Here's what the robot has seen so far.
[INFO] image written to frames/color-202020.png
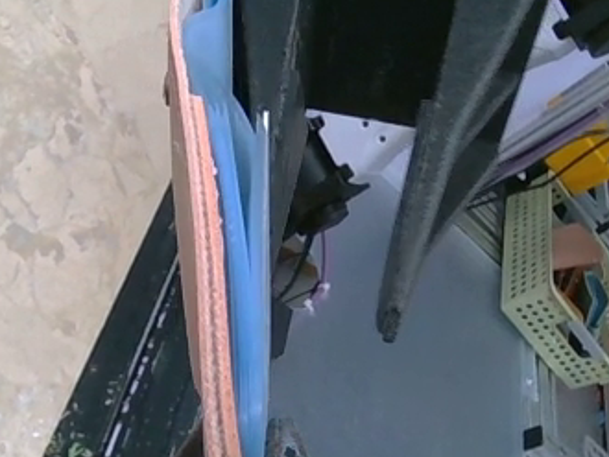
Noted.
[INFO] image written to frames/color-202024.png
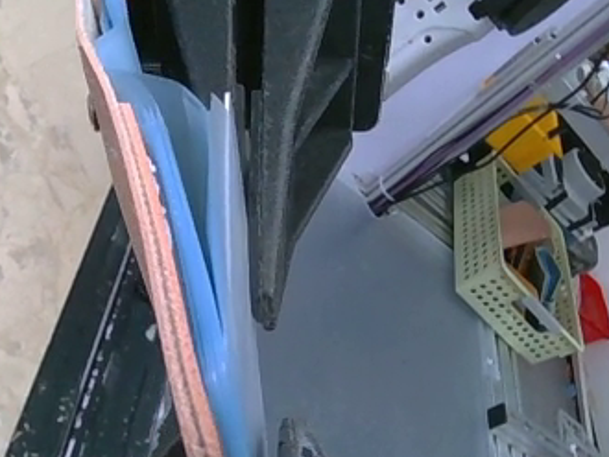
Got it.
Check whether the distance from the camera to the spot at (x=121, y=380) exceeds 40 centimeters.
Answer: yes
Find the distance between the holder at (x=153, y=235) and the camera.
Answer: 9.6 centimeters
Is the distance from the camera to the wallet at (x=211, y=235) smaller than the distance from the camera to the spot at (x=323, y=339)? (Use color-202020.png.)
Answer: yes
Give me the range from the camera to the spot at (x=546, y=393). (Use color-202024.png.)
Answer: 316.6 centimeters
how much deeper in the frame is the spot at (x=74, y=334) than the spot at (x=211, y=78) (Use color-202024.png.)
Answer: 41.0 centimeters
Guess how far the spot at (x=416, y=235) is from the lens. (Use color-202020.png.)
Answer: 14.5 centimeters
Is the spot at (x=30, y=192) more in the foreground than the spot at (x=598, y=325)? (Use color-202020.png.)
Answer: yes
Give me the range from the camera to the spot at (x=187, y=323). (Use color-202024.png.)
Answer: 9.5 centimeters
